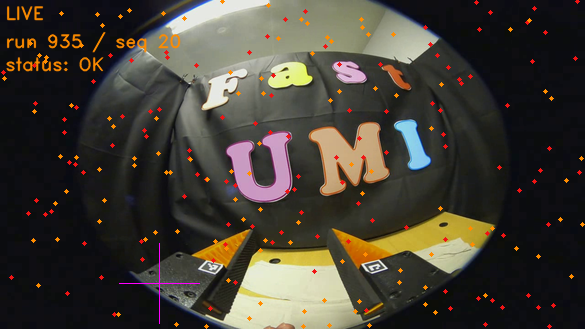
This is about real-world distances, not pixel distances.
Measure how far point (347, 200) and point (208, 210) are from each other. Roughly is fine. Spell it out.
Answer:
six hundred eighty-five millimetres
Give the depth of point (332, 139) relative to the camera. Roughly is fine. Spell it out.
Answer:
six hundred nine millimetres
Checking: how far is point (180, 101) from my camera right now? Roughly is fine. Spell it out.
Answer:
six hundred seventy-four millimetres
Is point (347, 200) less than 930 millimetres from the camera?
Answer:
yes
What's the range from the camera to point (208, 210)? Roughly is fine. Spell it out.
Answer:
six hundred forty-two millimetres
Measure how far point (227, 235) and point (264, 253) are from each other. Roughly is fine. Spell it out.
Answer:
two hundred twenty millimetres
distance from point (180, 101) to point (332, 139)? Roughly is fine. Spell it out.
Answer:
nine hundred ninety-six millimetres
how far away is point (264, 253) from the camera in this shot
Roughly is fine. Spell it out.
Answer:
six hundred thirty-seven millimetres
